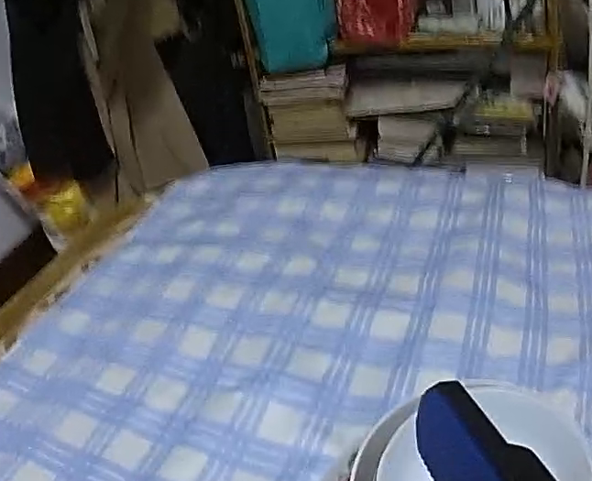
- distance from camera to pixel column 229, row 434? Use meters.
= 0.384
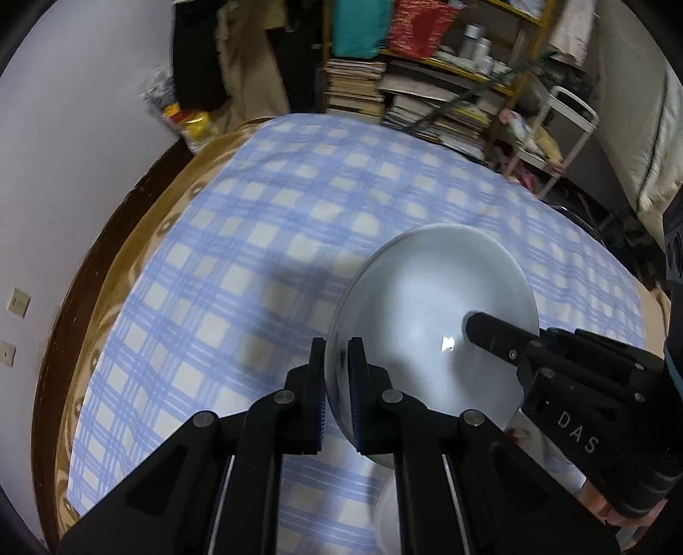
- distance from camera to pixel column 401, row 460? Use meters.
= 0.054
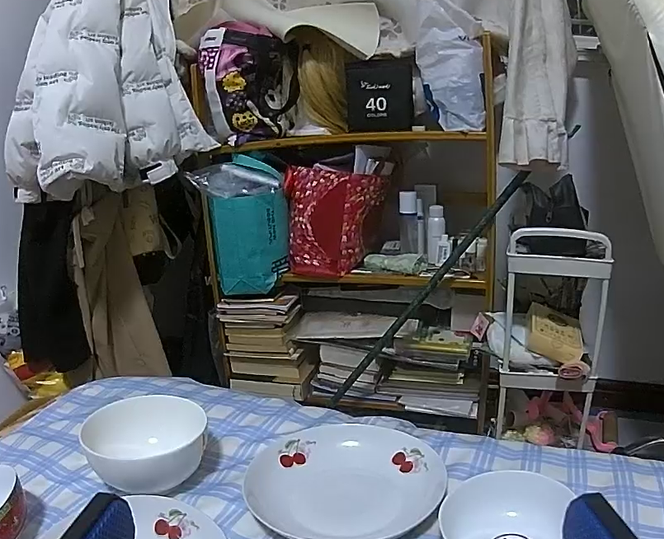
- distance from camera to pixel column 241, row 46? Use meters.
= 1.083
